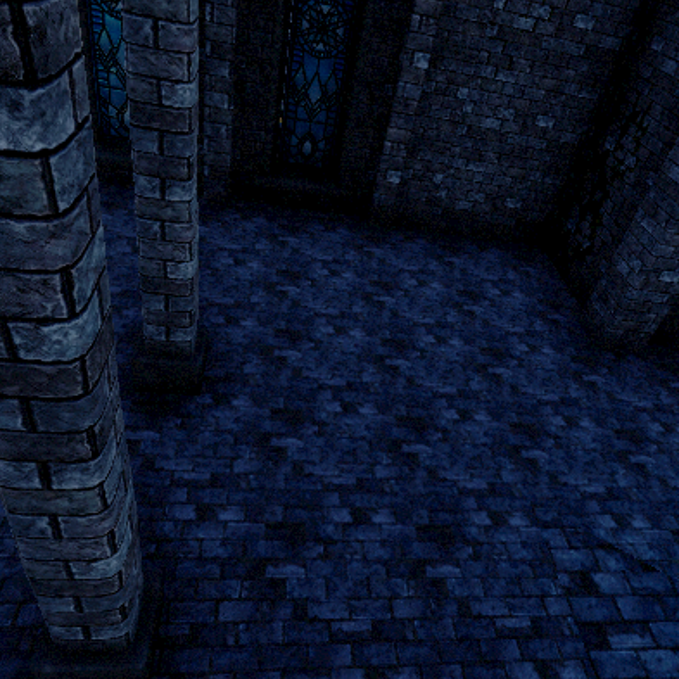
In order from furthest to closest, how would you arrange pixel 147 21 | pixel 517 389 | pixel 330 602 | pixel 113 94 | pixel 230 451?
pixel 113 94, pixel 517 389, pixel 230 451, pixel 330 602, pixel 147 21

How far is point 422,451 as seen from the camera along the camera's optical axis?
6.34 metres

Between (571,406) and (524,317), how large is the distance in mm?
2039

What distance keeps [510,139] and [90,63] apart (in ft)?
23.1

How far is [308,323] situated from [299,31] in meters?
4.78

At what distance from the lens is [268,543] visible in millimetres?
5174

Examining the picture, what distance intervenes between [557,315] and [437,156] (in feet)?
11.5

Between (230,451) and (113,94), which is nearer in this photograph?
(230,451)

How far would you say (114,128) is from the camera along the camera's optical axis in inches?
383

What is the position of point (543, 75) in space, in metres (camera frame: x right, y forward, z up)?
(3.41, 9.05, 4.38)

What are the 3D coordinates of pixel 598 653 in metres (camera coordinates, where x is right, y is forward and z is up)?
(2.35, 4.82, -2.84)

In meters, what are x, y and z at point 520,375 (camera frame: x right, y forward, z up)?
(2.61, 7.74, -0.52)

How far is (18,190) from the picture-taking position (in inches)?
69.5

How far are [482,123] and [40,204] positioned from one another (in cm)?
907

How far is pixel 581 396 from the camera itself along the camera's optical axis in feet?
24.9

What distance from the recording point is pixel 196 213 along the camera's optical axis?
17.7ft

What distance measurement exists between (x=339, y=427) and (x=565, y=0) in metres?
7.41

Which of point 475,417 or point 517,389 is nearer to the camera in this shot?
point 475,417

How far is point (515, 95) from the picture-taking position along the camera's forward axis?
9247 millimetres

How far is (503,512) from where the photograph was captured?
585 centimetres

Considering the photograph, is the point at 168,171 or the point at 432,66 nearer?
the point at 168,171

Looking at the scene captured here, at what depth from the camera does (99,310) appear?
2344mm

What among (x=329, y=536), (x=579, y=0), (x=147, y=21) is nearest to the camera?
(x=147, y=21)
